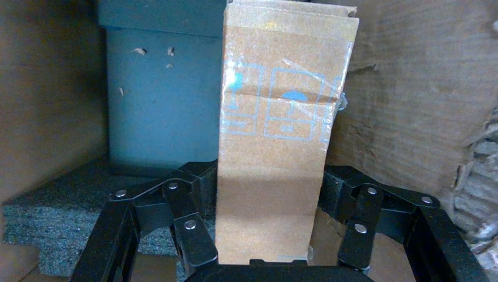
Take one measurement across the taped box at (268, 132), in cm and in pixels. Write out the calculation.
True size: about 5.3 cm
Endpoints: (220, 130), (329, 135)
Size in pixels = sqrt((329 - 220)^2 + (135 - 130)^2) = 109 px
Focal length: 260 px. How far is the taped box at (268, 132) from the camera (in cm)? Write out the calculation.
Distance from the camera = focal length * true size / size in pixels = 260 * 5.3 / 109 = 12.6 cm
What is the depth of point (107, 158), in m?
0.35
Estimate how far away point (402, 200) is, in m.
0.10
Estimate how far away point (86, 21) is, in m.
0.29
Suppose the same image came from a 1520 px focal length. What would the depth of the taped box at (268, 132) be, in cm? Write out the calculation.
Distance from the camera = focal length * true size / size in pixels = 1520 * 5.3 / 109 = 73.9 cm
